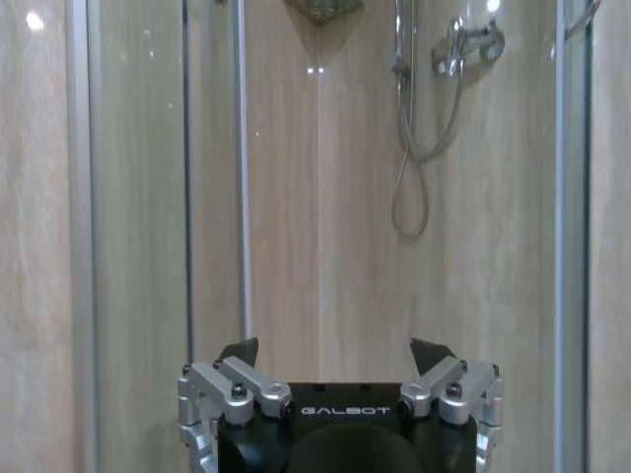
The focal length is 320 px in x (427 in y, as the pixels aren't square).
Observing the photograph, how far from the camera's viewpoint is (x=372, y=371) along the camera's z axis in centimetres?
117.6

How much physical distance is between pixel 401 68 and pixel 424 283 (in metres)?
0.537

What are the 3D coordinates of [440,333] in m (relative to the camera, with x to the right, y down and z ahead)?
(0.388, 0.220, 1.044)

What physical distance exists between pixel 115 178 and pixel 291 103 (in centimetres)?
67.3

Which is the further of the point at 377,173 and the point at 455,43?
the point at 377,173

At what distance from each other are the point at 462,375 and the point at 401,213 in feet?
3.251

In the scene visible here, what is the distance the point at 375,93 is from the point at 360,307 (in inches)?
23.42

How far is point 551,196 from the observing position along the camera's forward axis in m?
0.867

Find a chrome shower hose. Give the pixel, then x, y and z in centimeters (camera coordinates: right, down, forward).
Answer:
(409,148), at (30.4, -24.3, 109.8)

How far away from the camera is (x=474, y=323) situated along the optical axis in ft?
3.240

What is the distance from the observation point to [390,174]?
3.733 feet

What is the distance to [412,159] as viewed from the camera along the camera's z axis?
3.586 ft

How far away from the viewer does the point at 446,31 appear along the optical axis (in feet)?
3.380

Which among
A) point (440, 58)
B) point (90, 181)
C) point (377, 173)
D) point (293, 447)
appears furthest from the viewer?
point (377, 173)

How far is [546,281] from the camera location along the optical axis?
88.1 cm

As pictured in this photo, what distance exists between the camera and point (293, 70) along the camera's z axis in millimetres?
1198

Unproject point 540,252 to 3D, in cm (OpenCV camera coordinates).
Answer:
(60.9, 2.0, 88.9)

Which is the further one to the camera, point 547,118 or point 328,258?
point 328,258
